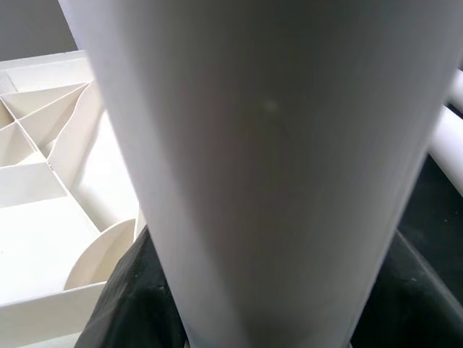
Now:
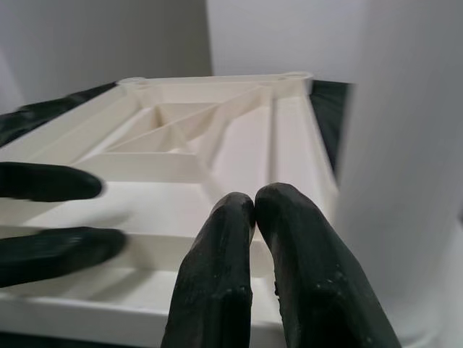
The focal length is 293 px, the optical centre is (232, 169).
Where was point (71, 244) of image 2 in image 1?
out of view
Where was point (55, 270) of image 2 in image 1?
out of view
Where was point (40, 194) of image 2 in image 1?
out of view
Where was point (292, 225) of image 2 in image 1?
on the gripper
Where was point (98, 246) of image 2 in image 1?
out of view
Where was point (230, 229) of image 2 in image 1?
on the gripper
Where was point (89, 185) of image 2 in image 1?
out of view
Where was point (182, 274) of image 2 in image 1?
on the gripper
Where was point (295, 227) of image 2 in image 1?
on the gripper
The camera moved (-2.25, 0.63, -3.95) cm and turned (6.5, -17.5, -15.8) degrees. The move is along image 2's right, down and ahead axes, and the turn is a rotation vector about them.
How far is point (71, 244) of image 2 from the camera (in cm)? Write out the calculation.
Match in image 1: out of view, so can't triangulate
Estimated depth ≈ 12.5 cm
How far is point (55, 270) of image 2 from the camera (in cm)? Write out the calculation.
Match in image 1: out of view, so can't triangulate
Estimated depth ≈ 12.2 cm
